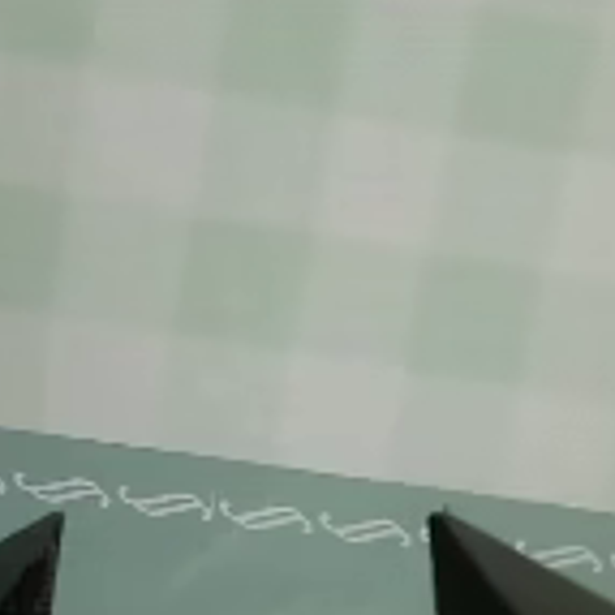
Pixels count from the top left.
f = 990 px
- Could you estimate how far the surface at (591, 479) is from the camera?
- 35.0 centimeters
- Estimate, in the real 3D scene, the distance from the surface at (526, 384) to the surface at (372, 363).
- 5.4 centimeters
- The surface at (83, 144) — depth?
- 31.6 centimeters
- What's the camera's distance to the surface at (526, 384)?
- 34.4 centimeters
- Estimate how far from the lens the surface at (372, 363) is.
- 33.6 centimeters
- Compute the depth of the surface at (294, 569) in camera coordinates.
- 34.0 centimeters
